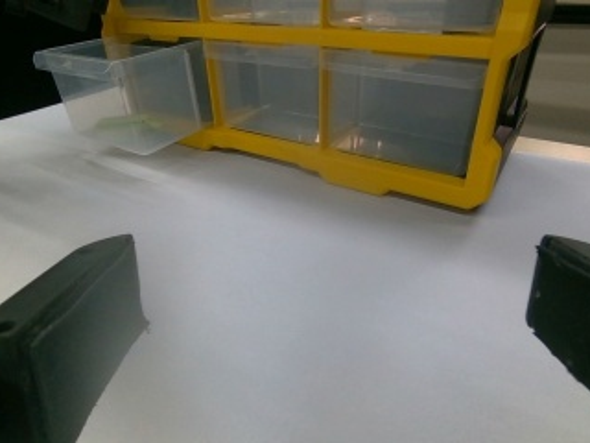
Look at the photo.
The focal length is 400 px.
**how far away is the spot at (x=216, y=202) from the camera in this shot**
roughly 0.322 m

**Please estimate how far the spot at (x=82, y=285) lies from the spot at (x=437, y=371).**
roughly 0.165 m

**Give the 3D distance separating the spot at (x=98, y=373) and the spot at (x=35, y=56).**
roughly 0.377 m

